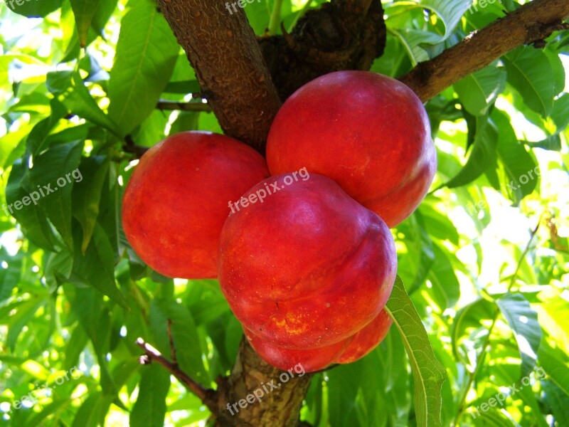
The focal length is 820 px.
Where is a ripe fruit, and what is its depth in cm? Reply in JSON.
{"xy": [306, 263], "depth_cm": 31.6}
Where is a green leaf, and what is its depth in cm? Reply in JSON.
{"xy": [57, 184], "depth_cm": 42.5}
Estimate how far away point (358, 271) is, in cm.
32.3
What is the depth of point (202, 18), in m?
0.36
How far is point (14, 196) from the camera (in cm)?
43.5
